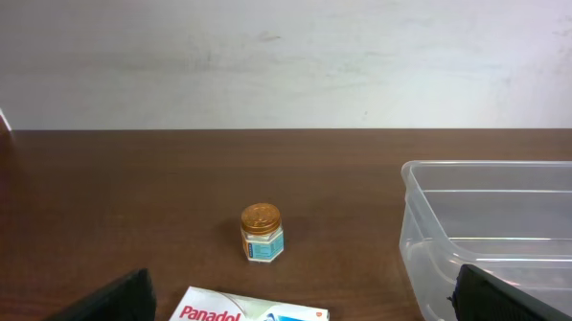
Which is nearer to the fingers' tips: the small gold-lidded jar at <263, 233> or the white Panadol box at <255, 319>?
=> I'd say the white Panadol box.
